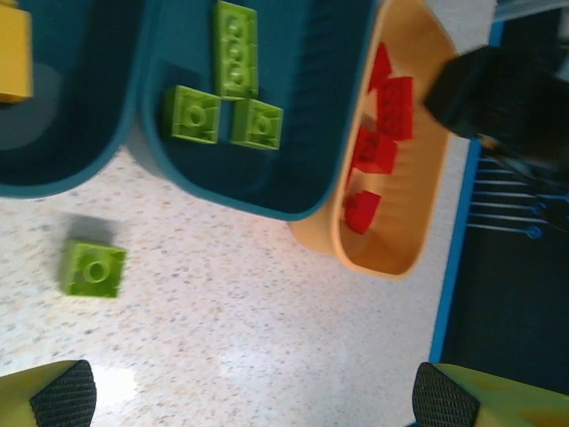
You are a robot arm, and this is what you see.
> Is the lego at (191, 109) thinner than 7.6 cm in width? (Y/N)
Y
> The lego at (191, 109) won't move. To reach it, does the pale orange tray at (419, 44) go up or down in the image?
down
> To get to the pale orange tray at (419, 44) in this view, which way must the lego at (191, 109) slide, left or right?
right
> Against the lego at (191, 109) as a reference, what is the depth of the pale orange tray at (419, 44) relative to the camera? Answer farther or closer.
farther
